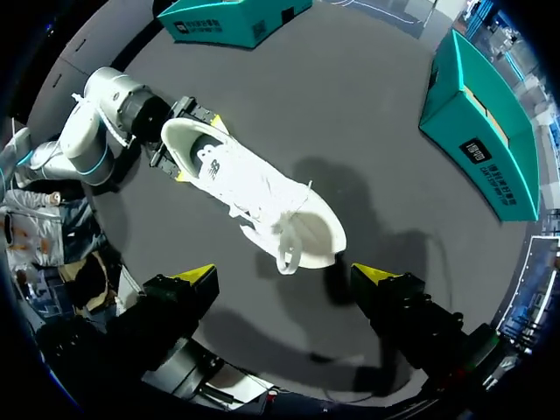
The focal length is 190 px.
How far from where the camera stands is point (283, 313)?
0.892 feet

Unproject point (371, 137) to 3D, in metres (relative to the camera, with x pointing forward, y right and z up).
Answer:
(0.277, 0.148, 0.108)

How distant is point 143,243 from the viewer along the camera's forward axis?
0.315m

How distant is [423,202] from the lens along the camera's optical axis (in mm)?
256

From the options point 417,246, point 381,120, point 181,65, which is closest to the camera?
point 417,246

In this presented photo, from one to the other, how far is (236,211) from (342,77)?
31.4cm

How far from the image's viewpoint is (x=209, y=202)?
30.1 cm

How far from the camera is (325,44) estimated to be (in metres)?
0.301

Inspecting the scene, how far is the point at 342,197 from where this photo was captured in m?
0.276

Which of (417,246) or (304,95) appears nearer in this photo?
(417,246)

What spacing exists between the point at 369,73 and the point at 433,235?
0.338 meters

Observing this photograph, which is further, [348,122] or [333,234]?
[348,122]

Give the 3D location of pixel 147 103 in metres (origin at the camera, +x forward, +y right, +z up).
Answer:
(0.177, -0.187, 0.134)

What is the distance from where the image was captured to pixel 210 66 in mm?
332

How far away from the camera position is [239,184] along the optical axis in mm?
195

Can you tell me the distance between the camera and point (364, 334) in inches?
9.85

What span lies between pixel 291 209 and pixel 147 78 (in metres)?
0.620

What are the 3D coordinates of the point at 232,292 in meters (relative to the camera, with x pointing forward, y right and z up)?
(0.285, -0.089, -0.158)

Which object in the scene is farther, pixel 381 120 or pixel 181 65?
pixel 181 65

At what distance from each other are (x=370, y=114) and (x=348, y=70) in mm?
112

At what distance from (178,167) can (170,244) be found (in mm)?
155

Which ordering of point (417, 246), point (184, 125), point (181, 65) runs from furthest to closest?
1. point (181, 65)
2. point (417, 246)
3. point (184, 125)

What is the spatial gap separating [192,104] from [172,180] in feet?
0.499
